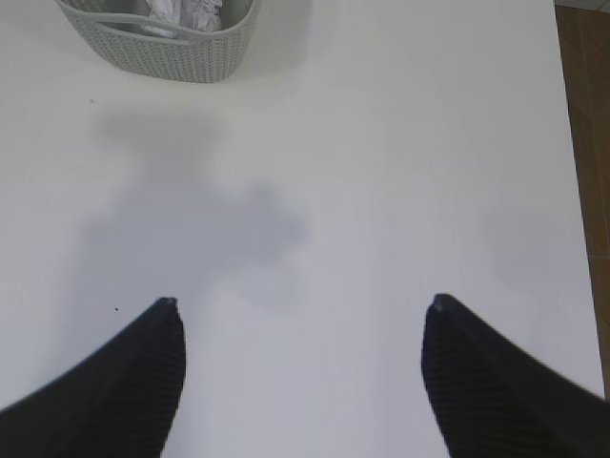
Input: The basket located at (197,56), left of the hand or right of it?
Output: left
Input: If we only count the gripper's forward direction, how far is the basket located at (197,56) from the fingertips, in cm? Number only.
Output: 28.9
